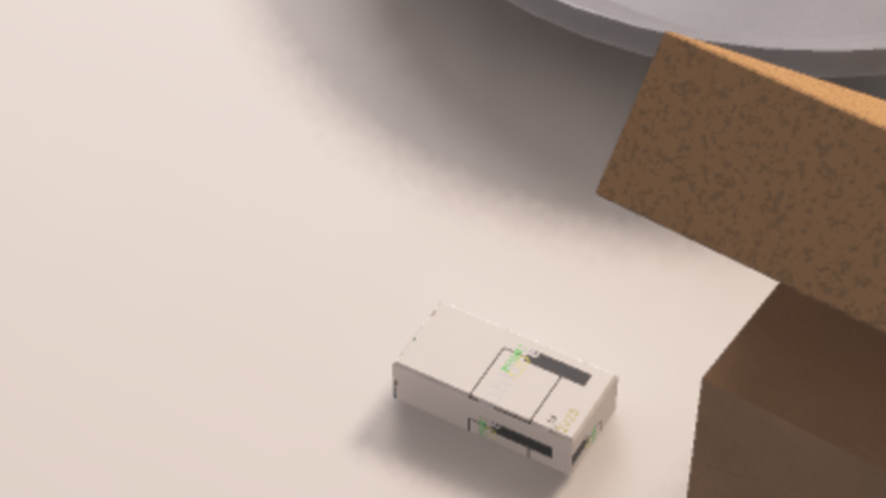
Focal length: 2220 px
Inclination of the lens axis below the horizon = 47 degrees
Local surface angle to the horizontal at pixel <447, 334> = 0 degrees
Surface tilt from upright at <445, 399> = 1 degree
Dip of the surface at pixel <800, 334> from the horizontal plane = 0 degrees
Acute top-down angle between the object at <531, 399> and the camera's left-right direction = 30 degrees
